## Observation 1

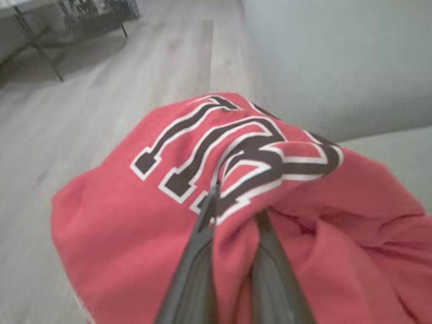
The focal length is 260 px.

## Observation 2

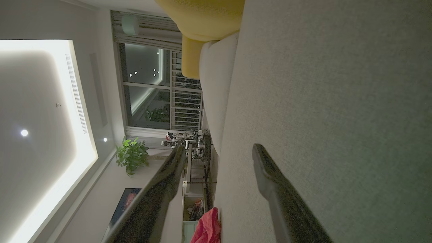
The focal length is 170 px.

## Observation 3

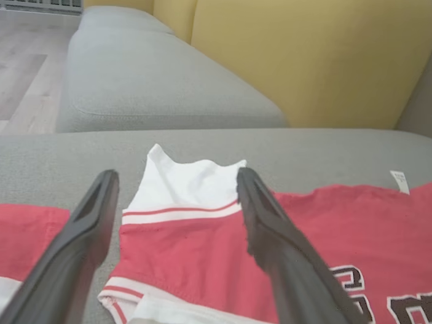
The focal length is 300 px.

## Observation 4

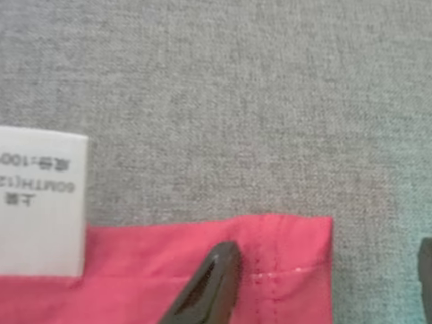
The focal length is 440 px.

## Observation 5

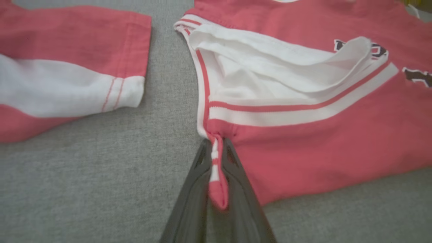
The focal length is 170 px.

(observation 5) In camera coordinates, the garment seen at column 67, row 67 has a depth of 9.3 cm.
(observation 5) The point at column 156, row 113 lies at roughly 10.8 cm from the camera.
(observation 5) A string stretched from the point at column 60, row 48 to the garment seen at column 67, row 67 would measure 1.3 cm.
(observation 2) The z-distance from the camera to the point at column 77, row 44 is 269.7 cm.
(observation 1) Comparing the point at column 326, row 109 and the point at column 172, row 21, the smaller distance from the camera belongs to the point at column 326, row 109.
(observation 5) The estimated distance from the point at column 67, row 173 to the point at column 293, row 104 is 14.0 cm.
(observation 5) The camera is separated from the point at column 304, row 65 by 12.1 cm.
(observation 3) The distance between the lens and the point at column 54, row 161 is 35.9 cm.
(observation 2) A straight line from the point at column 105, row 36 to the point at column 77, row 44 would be 60.4 cm long.
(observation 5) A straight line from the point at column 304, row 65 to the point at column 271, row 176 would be 8.4 cm long.
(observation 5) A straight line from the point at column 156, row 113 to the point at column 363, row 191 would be 14.0 cm long.
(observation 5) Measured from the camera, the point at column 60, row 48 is 9.4 cm away.
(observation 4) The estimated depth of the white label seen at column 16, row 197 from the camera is 10.5 cm.
